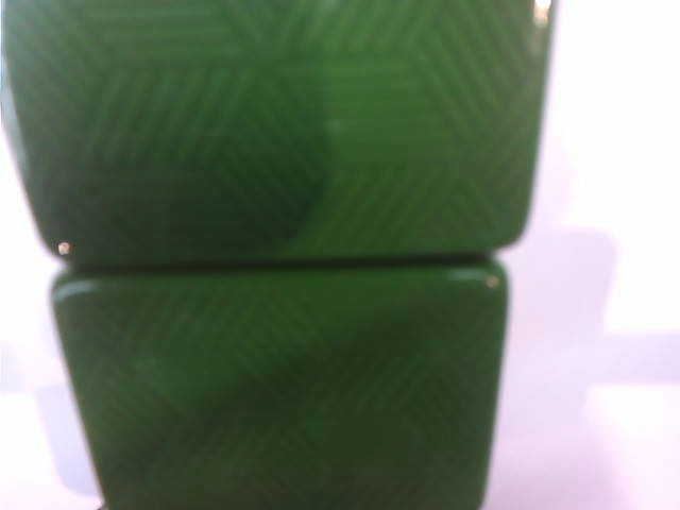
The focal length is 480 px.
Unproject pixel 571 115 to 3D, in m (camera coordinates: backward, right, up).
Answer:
(-0.082, 0.037, 0.024)

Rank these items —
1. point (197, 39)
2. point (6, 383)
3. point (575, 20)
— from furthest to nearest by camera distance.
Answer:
point (6, 383), point (575, 20), point (197, 39)

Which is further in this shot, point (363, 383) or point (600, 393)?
point (600, 393)

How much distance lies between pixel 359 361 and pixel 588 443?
3.41 inches

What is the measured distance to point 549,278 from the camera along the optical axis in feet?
0.305

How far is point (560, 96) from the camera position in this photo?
3.17 inches

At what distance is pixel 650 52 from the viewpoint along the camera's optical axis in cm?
7.8

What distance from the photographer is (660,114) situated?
0.082 m

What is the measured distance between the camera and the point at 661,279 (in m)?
0.093

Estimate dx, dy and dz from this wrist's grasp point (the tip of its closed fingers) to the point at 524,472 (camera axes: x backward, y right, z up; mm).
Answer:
(-16, 49, -12)

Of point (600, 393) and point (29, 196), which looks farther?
point (600, 393)

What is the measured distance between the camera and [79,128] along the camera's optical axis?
0.126ft

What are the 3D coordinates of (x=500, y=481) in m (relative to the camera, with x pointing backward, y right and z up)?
(-0.112, 0.035, -0.052)

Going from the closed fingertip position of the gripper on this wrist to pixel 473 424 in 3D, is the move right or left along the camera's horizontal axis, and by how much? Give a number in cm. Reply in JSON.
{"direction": "right", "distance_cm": 2.2}

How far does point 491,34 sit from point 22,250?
0.089m

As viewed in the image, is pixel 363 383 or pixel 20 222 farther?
pixel 20 222

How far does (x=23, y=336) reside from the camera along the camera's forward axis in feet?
0.312

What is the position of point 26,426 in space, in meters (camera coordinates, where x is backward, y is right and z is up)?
(-0.103, -0.069, -0.036)

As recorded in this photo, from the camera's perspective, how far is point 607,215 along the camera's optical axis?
3.48 inches

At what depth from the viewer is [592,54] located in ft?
0.257

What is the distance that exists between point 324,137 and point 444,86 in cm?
1.0

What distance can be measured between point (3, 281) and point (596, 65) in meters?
0.111

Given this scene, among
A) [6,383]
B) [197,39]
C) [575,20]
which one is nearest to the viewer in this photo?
[197,39]

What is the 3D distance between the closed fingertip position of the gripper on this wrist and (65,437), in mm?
53

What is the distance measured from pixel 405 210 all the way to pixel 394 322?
0.036 feet

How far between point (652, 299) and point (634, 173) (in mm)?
26
